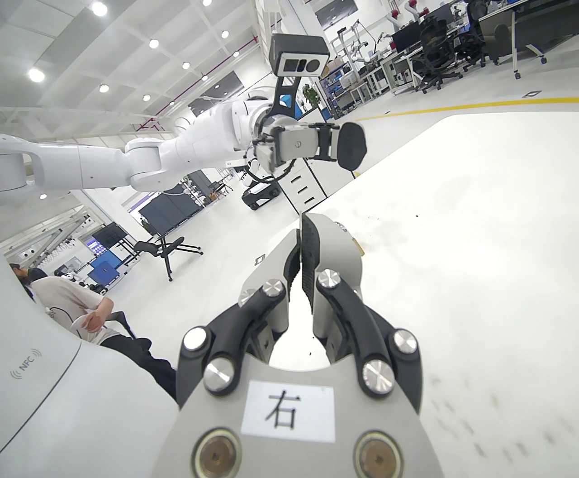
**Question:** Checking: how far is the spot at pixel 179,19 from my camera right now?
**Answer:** Looks like 375.6 centimeters.

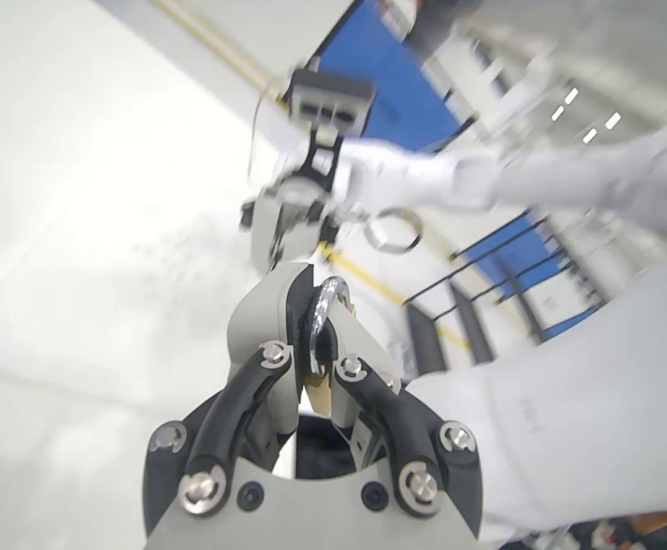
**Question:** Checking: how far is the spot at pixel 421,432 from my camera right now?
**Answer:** Looks like 6.8 centimeters.

